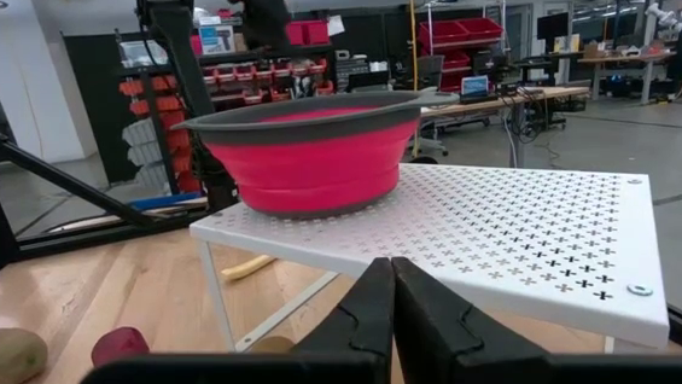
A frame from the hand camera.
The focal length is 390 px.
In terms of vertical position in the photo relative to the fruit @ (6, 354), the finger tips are further up.
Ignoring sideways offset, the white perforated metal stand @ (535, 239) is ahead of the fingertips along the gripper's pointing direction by 11.8 centimetres.
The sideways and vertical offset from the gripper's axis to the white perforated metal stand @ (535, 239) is 10.2 centimetres right and 4.7 centimetres down.
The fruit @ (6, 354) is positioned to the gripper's left.
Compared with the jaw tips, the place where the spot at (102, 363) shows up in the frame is lower.
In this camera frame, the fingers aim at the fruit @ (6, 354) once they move down.
